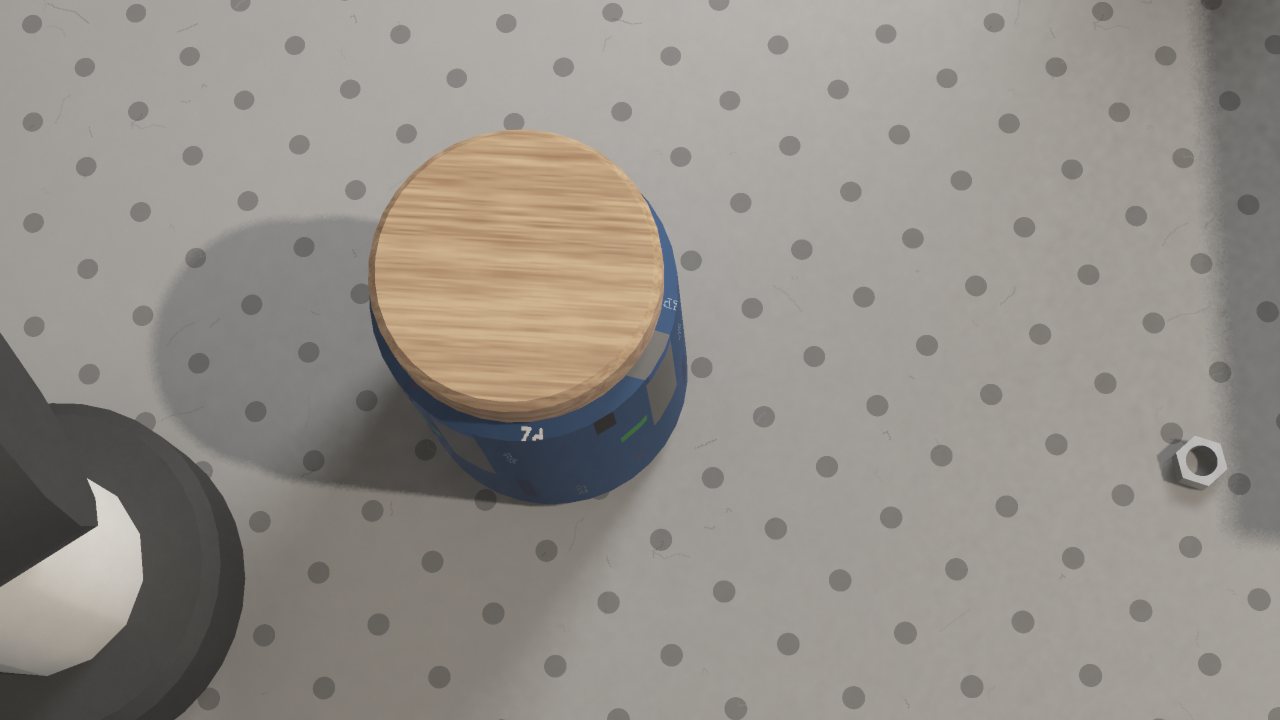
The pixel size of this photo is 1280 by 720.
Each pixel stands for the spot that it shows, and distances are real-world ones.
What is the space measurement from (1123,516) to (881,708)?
0.290 ft

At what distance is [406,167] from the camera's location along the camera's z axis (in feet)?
1.927

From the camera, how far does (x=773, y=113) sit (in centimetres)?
58.6

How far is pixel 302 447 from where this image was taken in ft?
1.859

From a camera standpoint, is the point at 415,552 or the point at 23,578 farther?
the point at 415,552

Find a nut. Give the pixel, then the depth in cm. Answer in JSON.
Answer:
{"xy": [1210, 452], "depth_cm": 54.8}

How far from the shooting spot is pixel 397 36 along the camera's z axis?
599mm

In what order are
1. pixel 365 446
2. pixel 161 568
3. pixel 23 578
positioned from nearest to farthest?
pixel 23 578
pixel 161 568
pixel 365 446

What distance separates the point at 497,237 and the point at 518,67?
14.3 centimetres

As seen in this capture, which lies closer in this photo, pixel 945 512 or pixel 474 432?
pixel 474 432

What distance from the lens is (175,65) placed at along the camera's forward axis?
60.0cm

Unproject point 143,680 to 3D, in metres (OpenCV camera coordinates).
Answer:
(-0.133, 0.086, 0.516)

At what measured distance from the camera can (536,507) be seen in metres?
0.558

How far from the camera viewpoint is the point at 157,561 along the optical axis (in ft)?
1.721

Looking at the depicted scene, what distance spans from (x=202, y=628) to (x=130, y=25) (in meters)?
0.200

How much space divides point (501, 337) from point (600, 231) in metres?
0.035

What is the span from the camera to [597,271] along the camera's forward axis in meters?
0.460

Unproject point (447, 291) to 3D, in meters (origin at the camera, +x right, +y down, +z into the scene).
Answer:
(-0.046, -0.016, 0.461)
